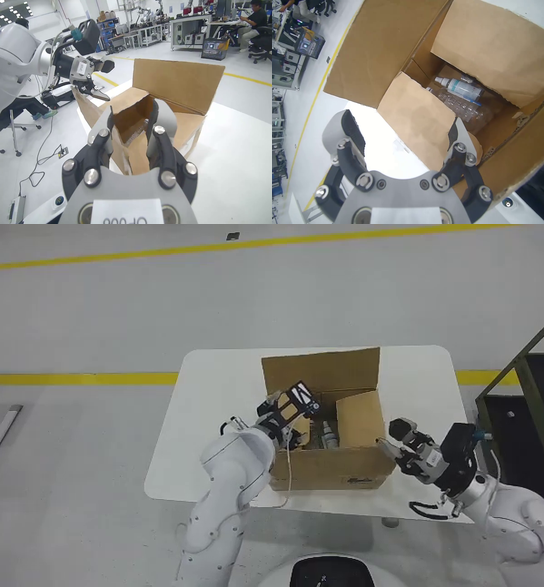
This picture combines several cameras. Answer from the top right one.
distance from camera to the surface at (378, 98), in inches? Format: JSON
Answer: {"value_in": 10.5}
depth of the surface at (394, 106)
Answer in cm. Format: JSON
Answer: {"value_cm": 24.3}
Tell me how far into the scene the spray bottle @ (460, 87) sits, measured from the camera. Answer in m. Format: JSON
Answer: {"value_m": 0.281}
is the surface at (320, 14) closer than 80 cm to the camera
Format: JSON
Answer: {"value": false}
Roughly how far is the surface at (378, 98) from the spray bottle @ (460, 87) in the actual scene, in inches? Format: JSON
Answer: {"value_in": 9.0}
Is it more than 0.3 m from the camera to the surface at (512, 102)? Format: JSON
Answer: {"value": false}
